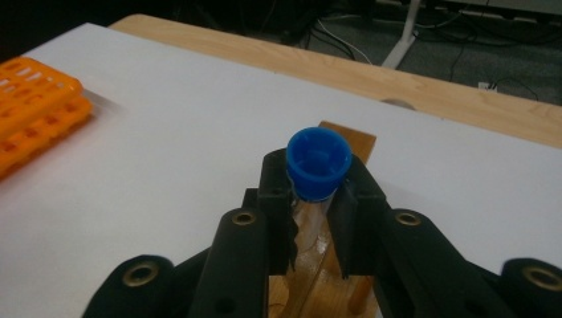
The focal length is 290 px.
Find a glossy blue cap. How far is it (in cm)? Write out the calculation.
Location: (318, 150)
Opposite edges: (319, 127), (319, 200)
Size in the image = 200 − 127 = 73 px
True size ≈ 2.2 cm
Depth = focal length × true size ÷ size in the image = 290 × 2.2 ÷ 73 = 8.7 cm
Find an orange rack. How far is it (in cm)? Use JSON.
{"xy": [45, 109], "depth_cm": 28.5}
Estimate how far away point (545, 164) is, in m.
0.248
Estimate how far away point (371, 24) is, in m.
1.742
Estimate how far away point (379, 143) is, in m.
0.277
